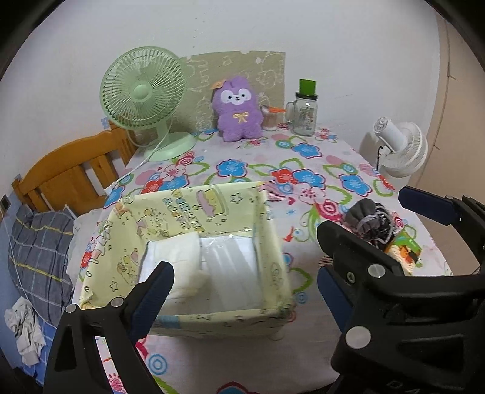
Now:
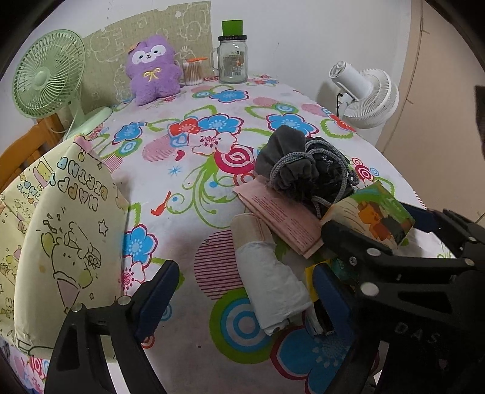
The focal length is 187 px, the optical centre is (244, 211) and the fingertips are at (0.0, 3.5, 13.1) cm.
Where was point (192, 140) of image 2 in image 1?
[295, 190]
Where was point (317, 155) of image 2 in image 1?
[379, 215]
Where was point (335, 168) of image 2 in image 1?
[386, 222]
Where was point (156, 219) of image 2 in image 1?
[288, 244]
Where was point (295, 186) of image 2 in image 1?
[369, 232]
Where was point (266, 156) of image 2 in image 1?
[354, 214]
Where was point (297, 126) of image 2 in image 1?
[359, 186]
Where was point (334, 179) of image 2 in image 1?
[386, 228]
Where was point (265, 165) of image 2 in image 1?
[353, 219]
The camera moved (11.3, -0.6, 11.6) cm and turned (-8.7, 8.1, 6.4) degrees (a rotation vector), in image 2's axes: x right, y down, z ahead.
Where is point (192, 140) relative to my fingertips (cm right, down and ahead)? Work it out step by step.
Match in image 1: (295, 190)
Lens distortion: too large to triangulate
Estimated depth ≈ 23.7 cm
Right of the camera ≈ -7.2 cm
Down from the camera ≈ -9.9 cm
From the fingertips = (right, down, depth) - fingertips = (-7.2, -9.9, 23.7) - (0.0, 3.5, 13.1) = (-7.2, -13.4, 10.6) cm
Between the fingers? no
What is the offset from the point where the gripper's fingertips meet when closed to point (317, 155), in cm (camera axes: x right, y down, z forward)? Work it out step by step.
Match in image 1: (379, 215)
Lens distortion: too large to triangulate
Estimated depth ≈ 14.8 cm
Right of the camera ≈ 6.3 cm
Down from the camera ≈ -4.9 cm
From the fingertips = (right, down, depth) - fingertips = (6.3, -4.9, 14.8) - (0.0, 3.5, 13.1) = (6.3, -8.4, 1.7) cm
Between the fingers? no
